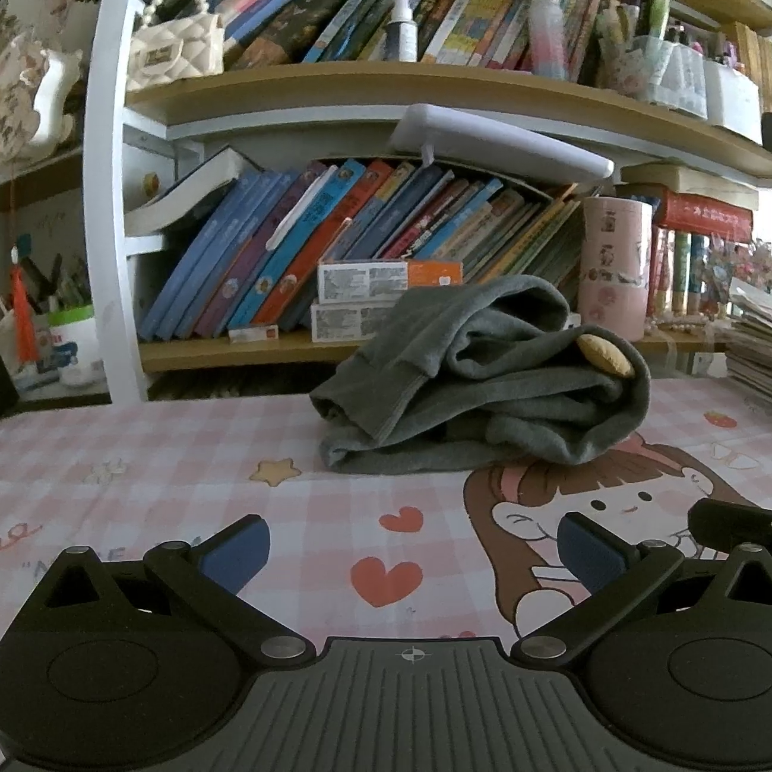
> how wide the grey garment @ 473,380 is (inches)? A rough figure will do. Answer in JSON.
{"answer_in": 5}
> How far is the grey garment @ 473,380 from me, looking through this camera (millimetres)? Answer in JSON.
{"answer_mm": 283}
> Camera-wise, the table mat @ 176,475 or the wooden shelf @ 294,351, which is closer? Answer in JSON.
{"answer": "table mat"}
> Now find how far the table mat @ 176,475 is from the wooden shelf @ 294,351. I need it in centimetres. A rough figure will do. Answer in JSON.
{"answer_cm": 19}
